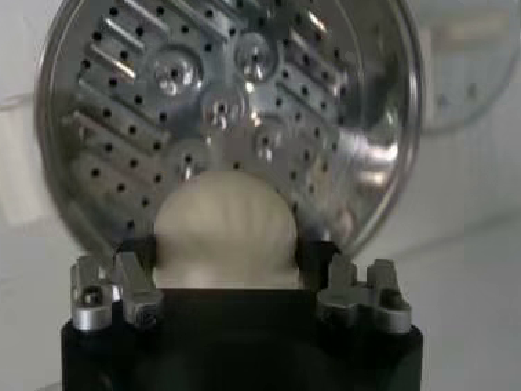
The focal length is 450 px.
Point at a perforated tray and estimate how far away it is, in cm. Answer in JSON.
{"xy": [221, 92], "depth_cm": 38.2}
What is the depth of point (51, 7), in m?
0.470
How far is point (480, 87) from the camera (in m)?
0.643
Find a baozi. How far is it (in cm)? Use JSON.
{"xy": [226, 229], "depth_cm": 21.7}
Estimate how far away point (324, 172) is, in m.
0.416
